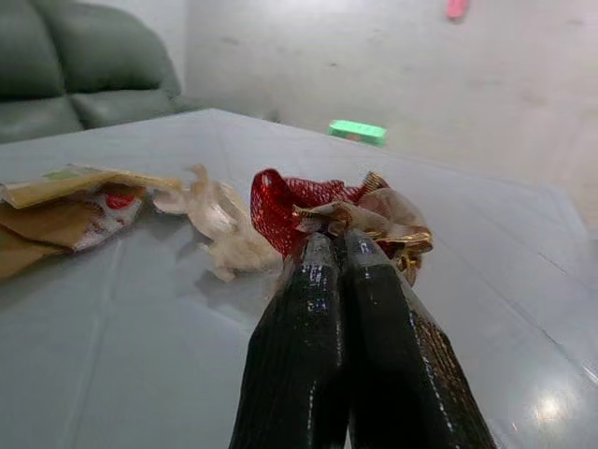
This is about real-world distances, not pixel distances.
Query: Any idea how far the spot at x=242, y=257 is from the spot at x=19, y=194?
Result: 18.3 cm
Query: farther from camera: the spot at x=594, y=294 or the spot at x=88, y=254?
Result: the spot at x=594, y=294
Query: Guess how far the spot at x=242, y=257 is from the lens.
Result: 28.4 cm
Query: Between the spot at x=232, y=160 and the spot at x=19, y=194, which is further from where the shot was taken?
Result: the spot at x=232, y=160
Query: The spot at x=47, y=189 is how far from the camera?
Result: 30.9 cm
